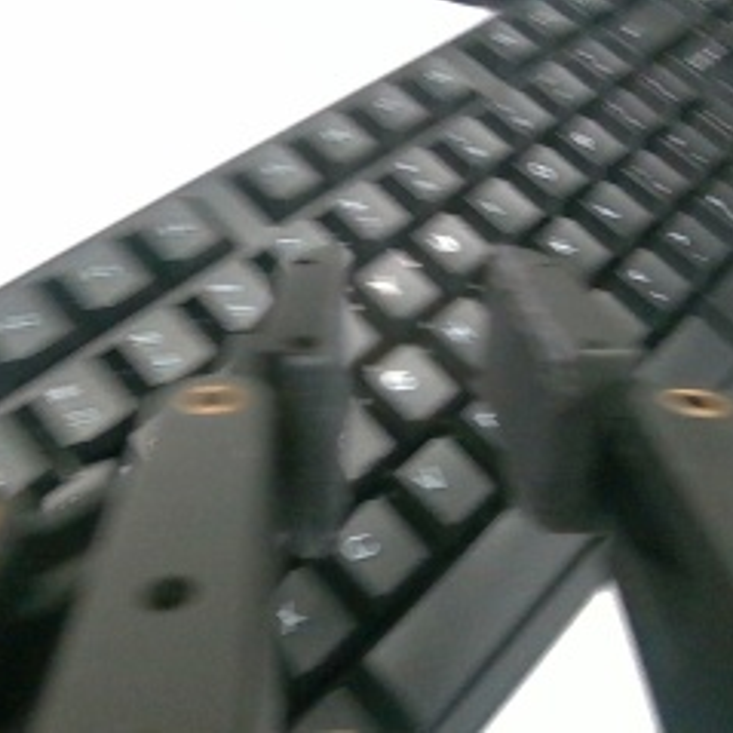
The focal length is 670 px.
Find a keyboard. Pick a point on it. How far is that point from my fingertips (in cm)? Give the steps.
Where the fingertips would meet: at (400, 336), depth ≈ 10.8 cm
Keyboard: at (599, 136), depth ≈ 17.9 cm
Ahead = object depth - fingertip depth = 17.9 - 10.8 = 7.1 cm
Right of the fingertips ≈ 5.7 cm
Down from the fingertips ≈ -5.7 cm
Straight-line distance = √(ahead² + right² + down²) = √(7.1² + 5.7² + (-5.7)²) = 10.7 cm
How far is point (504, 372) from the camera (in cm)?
9.2
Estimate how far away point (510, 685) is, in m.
0.12
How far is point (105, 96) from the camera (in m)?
0.19
